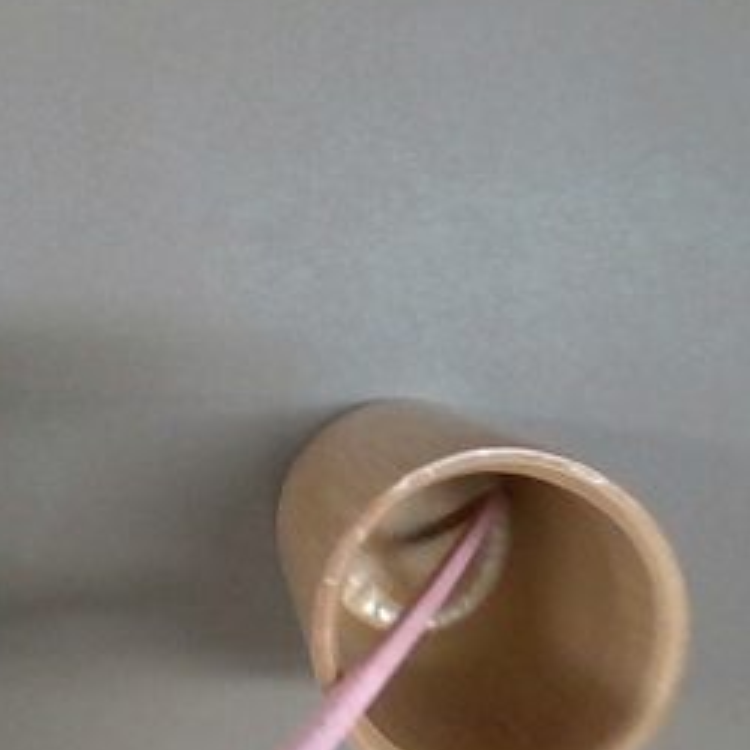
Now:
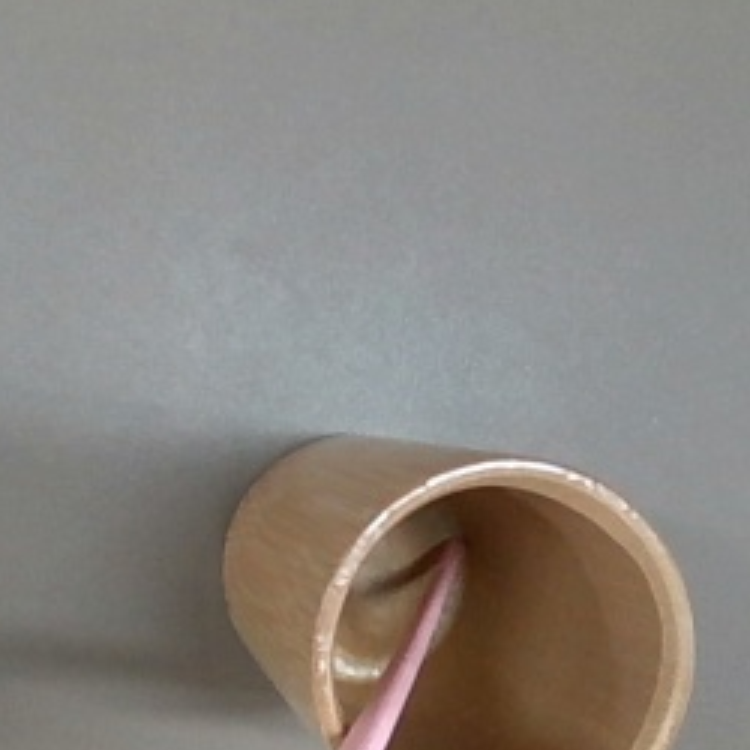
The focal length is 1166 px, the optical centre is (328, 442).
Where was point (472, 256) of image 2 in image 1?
[491, 210]
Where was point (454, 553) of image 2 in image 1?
[495, 503]
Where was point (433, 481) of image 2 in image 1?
[407, 478]
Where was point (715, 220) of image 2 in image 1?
[745, 143]
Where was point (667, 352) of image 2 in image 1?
[702, 285]
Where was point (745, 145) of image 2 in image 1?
out of view
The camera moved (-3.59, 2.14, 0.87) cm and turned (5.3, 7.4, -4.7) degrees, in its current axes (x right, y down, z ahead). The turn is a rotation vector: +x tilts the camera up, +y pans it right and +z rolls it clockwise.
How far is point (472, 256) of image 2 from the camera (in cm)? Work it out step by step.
In image 1: (491, 210)
Lens distortion: small
With the camera's turn undone = (491, 210) rotated by (-5.3, -7.4, 4.7) degrees = (352, 330)
Parallax in x = 352 - 472 = -120 px
Pixels from centre = 352 - 328 = 24 px
Depth = (focal length * move right - pixels from centre * move ahead) / parallax = (1166 * (-3.59) - 24 * 0.87) / (-120) = (-4185.94 - 20.88) / (-120) = -4206.82 / (-120) = 35.1 cm
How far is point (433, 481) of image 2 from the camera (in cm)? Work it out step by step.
In image 1: (407, 478)
Lens distortion: small
With the camera's turn undone = (407, 478) rotated by (-5.3, -7.4, 4.7) degrees = (249, 587)
Parallax in x = 249 - 433 = -184 px
Pixels from centre = 249 - 328 = -79 px
Depth = (focal length * move right - pixels from centre * move ahead) / parallax = (1166 * (-3.59) - (-79) * 0.87) / (-184) = (-4185.94 - (-68.73)) / (-184) = -4117.21 / (-184) = 22.4 cm
